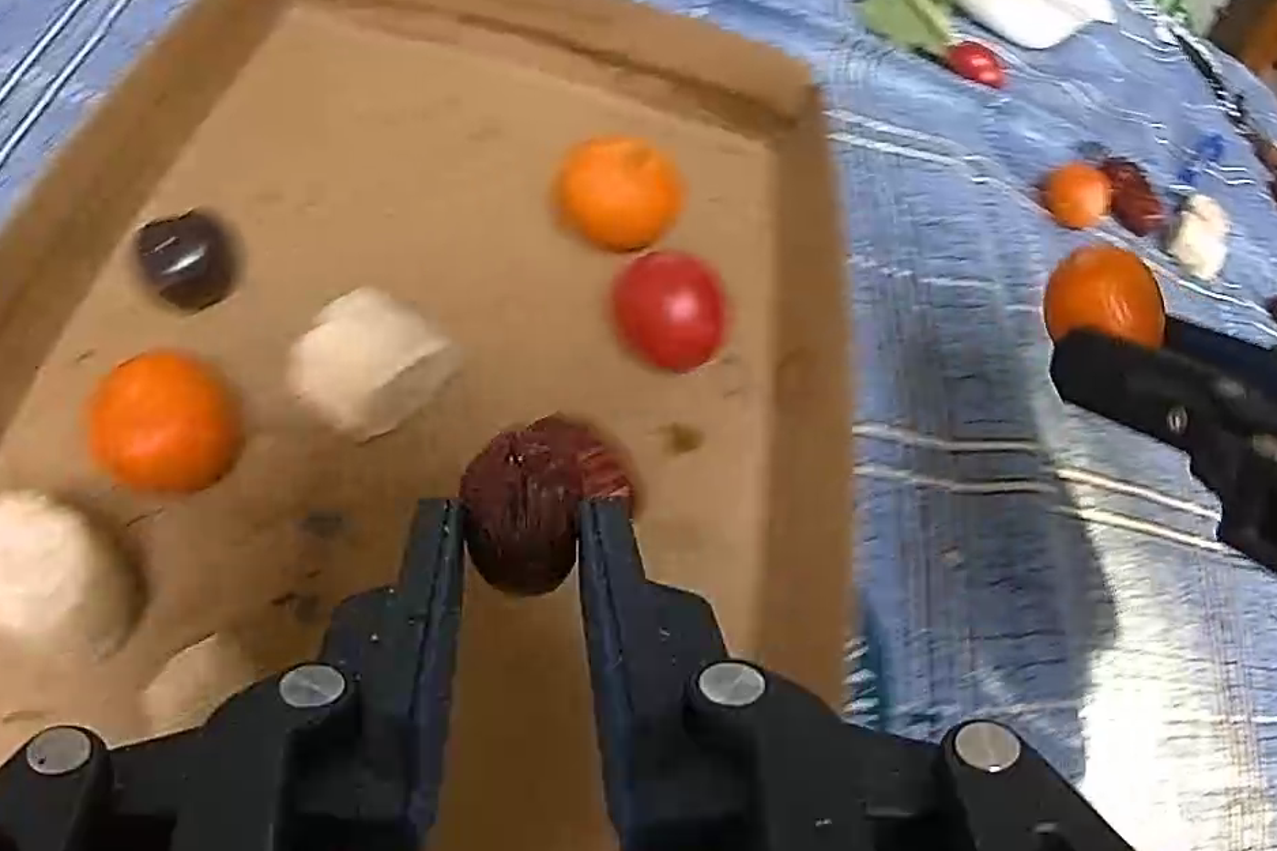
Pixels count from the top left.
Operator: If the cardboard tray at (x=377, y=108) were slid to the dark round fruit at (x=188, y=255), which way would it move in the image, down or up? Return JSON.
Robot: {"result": "down"}
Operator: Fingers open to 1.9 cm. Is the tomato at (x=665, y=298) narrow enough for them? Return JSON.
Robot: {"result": false}
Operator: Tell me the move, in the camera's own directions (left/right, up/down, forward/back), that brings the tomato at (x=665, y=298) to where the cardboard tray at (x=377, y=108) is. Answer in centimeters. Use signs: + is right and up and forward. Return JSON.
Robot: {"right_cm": -8.6, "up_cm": 6.5, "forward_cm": 6.0}
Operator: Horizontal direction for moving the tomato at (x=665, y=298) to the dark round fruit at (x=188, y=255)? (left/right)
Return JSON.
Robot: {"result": "left"}
